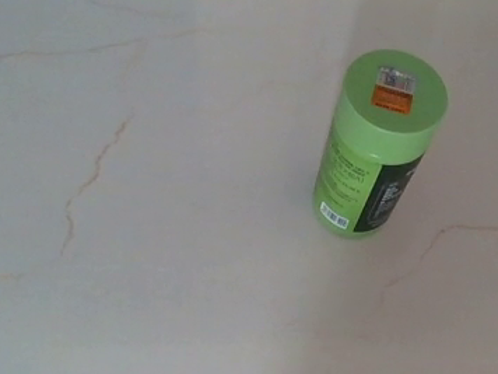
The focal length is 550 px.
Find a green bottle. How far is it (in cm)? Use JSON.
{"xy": [392, 107], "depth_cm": 24.1}
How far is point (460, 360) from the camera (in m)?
0.309
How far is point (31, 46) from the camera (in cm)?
34.6
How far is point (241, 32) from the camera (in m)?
0.378
